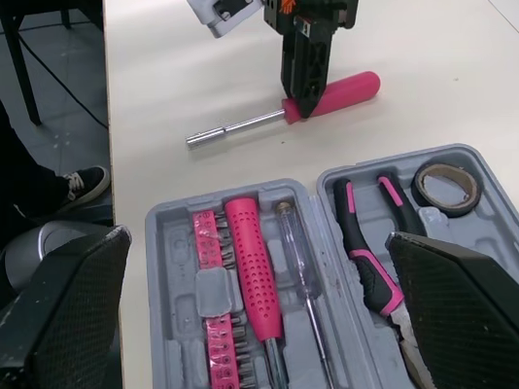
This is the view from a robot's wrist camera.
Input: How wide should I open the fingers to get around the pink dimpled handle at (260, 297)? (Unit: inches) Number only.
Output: 0.8
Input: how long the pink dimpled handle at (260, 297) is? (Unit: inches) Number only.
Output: 3.8
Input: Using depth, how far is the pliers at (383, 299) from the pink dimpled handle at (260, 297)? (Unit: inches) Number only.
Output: 2.9
